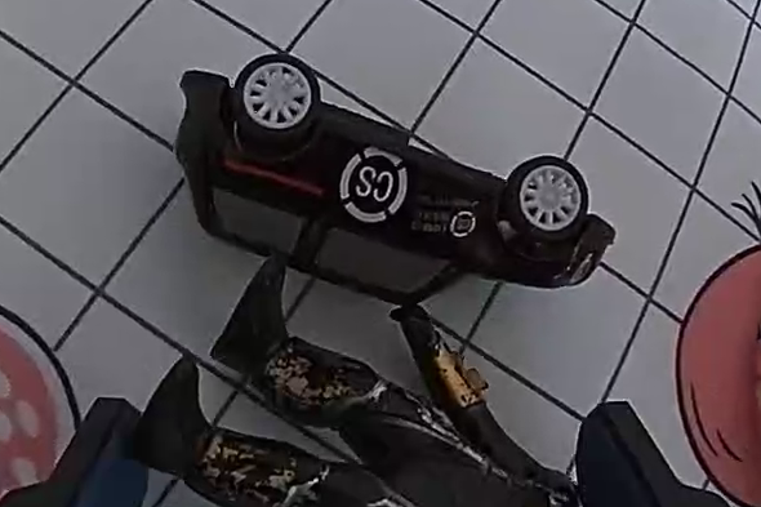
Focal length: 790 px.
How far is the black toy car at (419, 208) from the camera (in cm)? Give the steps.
Real size ~ 6.6 cm
Edge pixels: (183, 120), (590, 273)
Apparent size = sqrt((590 - 183)**2 + (273 - 120)**2) = 435 px
Distance from the camera = focal length * real size / apparent size = 790 * 6.6 / 435 = 12.0 cm
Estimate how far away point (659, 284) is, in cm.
15.4
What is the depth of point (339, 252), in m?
0.121
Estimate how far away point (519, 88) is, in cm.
16.3
